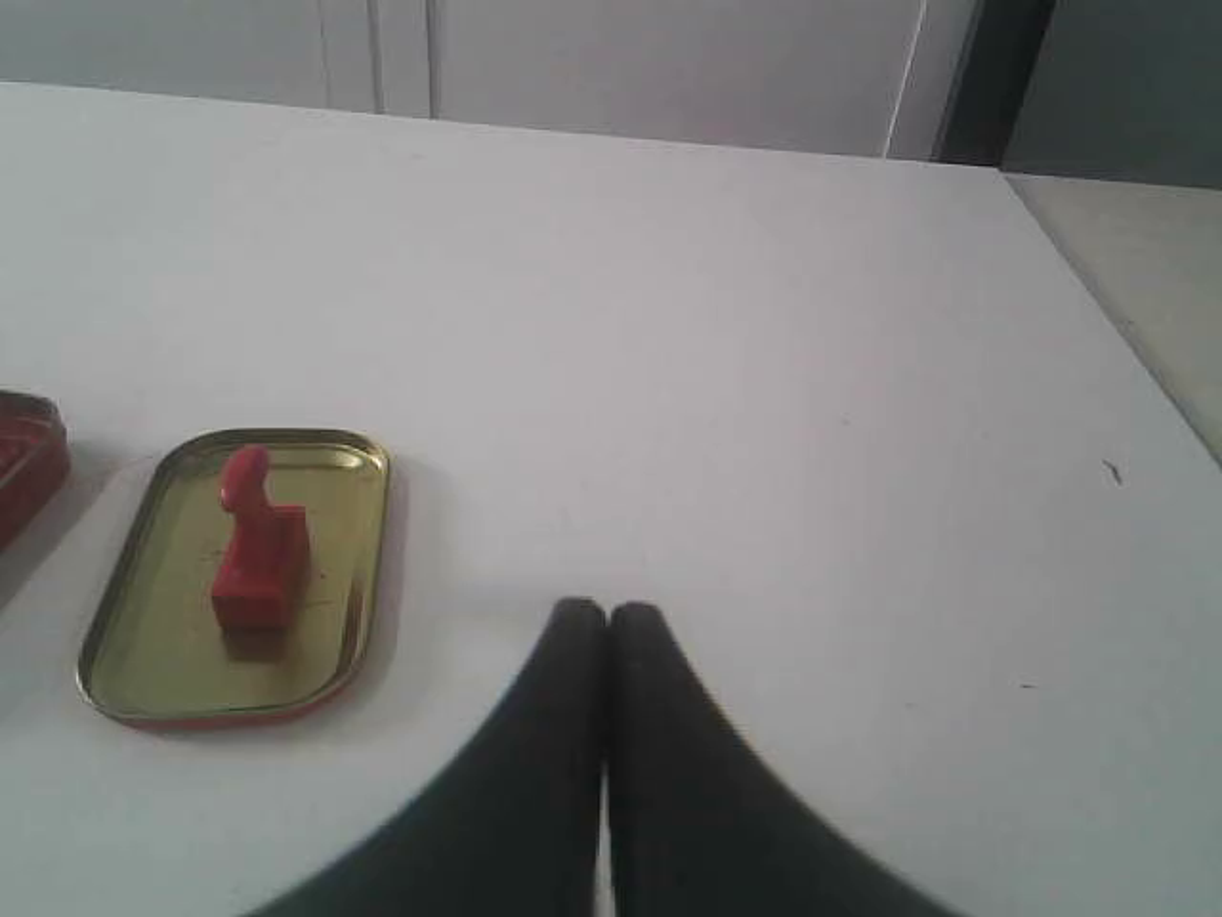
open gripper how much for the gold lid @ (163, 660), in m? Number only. 0.094
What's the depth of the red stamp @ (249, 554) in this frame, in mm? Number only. 319
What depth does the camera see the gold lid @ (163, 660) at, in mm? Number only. 310
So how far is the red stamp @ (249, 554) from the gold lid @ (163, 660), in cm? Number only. 4.2
